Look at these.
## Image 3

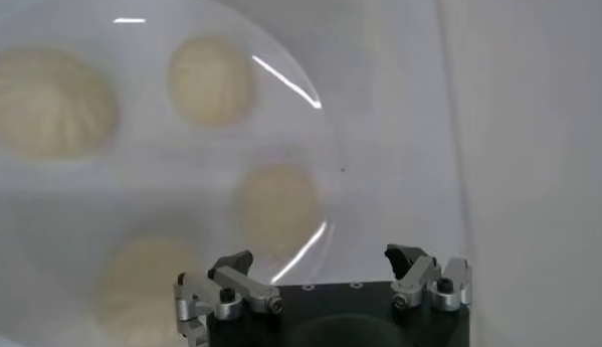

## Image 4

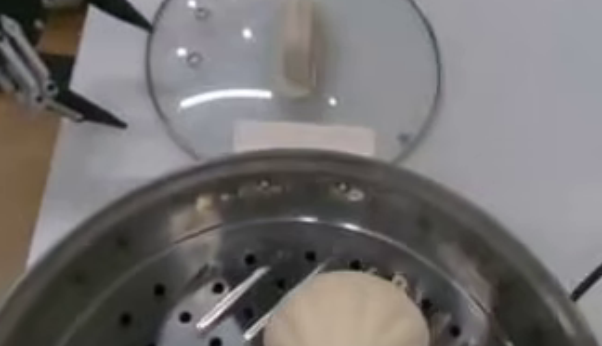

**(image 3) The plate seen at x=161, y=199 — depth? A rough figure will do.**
28 cm.

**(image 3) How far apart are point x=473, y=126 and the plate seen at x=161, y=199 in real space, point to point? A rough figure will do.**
43 cm.

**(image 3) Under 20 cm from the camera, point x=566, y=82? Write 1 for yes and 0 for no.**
0

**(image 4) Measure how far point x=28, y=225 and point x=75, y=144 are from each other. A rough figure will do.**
81 cm.

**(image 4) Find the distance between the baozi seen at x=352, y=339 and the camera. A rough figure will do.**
21 cm.

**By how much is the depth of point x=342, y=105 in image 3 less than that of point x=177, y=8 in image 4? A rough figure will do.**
19 cm.

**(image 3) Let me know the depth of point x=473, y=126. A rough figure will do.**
48 cm.

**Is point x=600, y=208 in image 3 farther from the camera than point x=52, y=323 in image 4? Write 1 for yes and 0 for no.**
1

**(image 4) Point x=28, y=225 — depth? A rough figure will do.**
126 cm.

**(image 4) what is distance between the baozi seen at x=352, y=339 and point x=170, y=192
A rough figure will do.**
13 cm.

